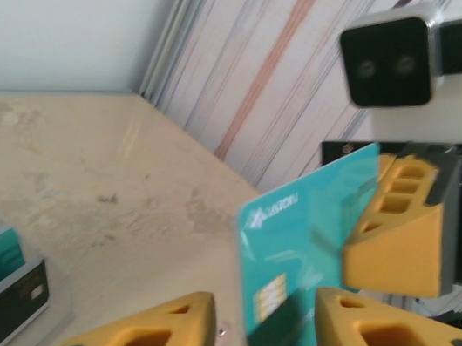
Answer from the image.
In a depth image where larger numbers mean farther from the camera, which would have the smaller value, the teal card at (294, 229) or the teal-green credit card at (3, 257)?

The teal card

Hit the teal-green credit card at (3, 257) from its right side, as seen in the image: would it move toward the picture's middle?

No

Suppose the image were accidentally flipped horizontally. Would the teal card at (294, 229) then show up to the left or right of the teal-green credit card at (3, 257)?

Left

